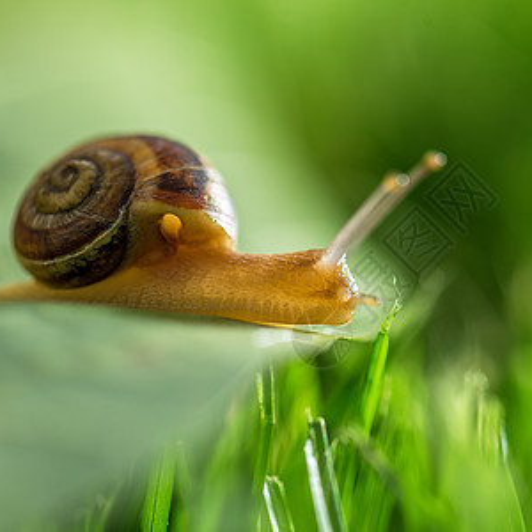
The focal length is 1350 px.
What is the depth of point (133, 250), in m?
0.11
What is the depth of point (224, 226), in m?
0.11
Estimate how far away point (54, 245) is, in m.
0.10
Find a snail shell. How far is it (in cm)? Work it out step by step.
Pixel: (116, 208)
Edge pixels: (15, 238), (220, 176)
Span in pixels = √((220 − 15)² + (238 − 176)²) = 214 px
Physical span ≈ 1.7 cm
Depth = focal length × physical span / span in pixels = 1350 × 1.7 / 214 = 10.7 cm
